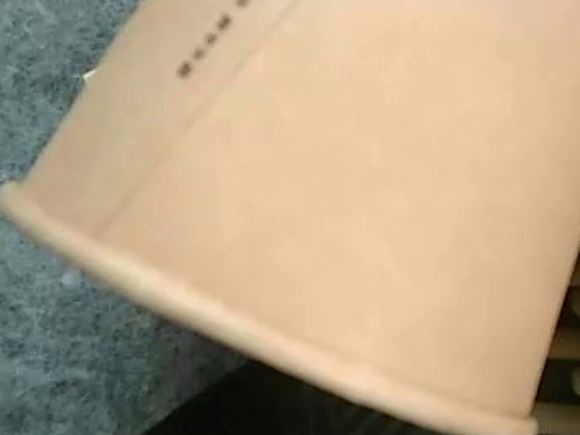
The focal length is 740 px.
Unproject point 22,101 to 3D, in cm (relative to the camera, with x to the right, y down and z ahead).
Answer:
(-5.3, -2.3, 15.3)

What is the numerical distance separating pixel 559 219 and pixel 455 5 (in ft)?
0.086

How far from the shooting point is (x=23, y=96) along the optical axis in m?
0.153

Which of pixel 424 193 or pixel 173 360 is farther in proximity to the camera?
pixel 173 360

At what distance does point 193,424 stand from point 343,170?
0.167 ft

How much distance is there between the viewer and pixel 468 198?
0.242ft

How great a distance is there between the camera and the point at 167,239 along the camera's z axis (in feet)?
0.232

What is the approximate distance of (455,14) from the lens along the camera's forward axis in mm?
73

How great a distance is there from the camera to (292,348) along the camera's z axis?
0.068 meters

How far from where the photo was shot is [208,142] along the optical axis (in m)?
0.072

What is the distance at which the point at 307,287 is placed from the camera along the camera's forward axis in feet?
0.228

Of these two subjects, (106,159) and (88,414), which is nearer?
(106,159)

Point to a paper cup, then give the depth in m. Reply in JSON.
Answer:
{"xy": [358, 134], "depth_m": 0.071}

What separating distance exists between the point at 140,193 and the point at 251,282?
0.046 ft

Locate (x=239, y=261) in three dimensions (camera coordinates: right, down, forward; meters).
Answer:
(-0.005, 0.004, 0.069)

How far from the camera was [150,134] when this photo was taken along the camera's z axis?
0.074 metres

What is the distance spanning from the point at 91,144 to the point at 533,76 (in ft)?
0.152

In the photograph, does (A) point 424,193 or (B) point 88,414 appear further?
(B) point 88,414
